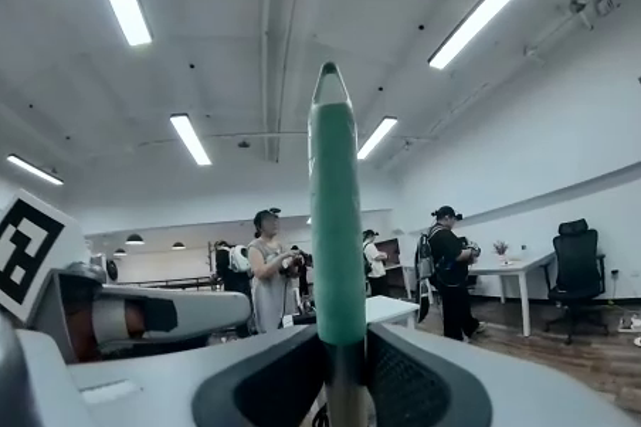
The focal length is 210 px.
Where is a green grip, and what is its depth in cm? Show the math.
Position in the image: (335, 204)
Opposite edges: (311, 205), (359, 203)
Apparent size = sqrt((359 - 311)**2 + (205 - 203)**2) = 48 px
True size ~ 2.2 cm
Distance = focal length * true size / apparent size = 210 * 2.2 / 48 = 9.6 cm
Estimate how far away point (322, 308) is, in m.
0.093
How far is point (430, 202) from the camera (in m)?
4.183
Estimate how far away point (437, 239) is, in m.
2.063
